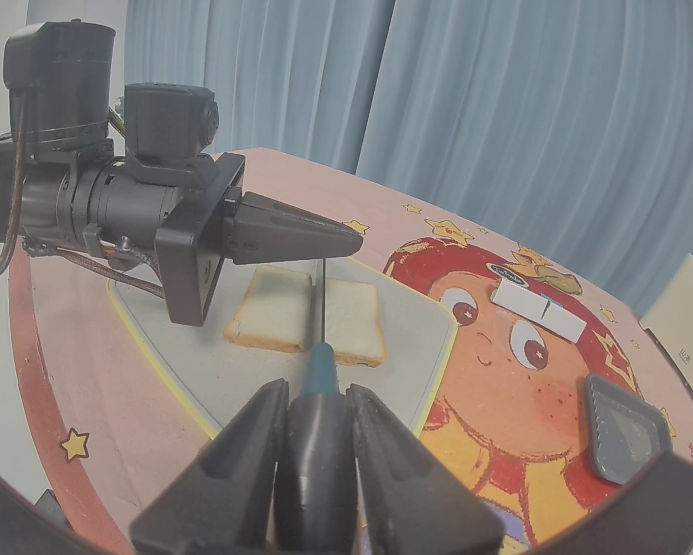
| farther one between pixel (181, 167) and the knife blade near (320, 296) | the knife blade near (320, 296) |
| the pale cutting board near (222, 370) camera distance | 13.9 cm |
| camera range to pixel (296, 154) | 115.1 cm |
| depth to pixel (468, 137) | 79.2 cm |
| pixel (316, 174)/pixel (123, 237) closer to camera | pixel (123, 237) |
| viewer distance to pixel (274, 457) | 6.3 cm |
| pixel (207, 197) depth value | 9.6 cm |
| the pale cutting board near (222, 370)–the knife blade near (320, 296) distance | 8.6 cm |
